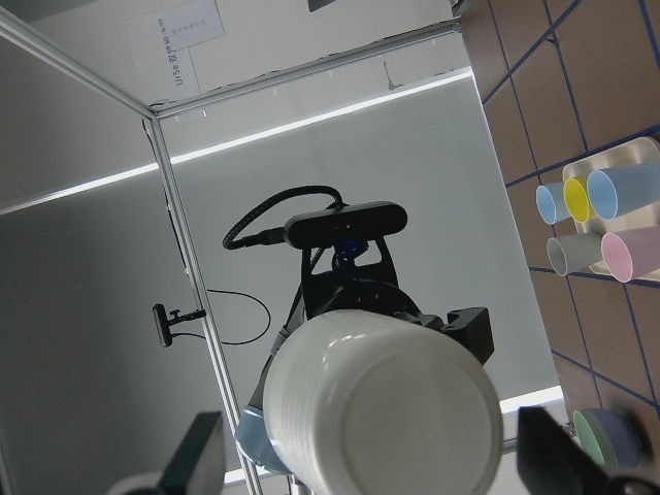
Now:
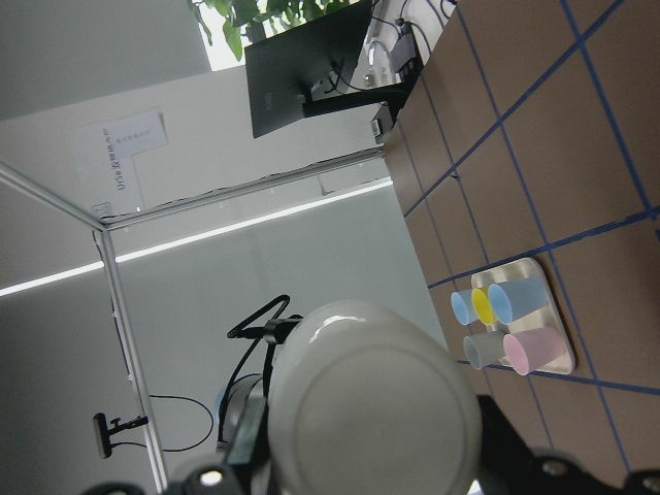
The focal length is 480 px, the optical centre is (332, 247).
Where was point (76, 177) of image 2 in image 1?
[135, 72]
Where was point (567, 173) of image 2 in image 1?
out of view
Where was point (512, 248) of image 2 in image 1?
[622, 127]
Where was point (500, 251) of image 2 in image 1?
[605, 132]
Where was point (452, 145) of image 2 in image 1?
[551, 0]
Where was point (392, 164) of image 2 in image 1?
[471, 37]
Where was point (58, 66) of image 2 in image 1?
out of view
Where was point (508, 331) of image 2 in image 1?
[606, 231]
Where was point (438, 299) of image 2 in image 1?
[519, 197]
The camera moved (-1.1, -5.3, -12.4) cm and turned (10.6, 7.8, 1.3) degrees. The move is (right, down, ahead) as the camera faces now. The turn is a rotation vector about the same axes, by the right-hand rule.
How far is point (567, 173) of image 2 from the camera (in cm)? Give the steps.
Same point in image 1: out of view, so can't triangulate
Depth ≈ 72.0 cm
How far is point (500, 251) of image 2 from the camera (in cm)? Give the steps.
Same point in image 1: (605, 132)
Lens distortion: small
Corrected for the turn = (605, 132) rotated by (-10.6, -7.8, -1.3) degrees = (517, 222)
Shift in y = 222 − 251 = -29 px
Pixels from centre = 222 − 247 = -25 px
Depth = (focal length × move down − pixels from centre × move ahead) / shift = (480 × (-5.3) − (-25) × (-12.4)) / (-29) = (-2544 − 310) / (-29) = -2854 / (-29) = 98.4 cm
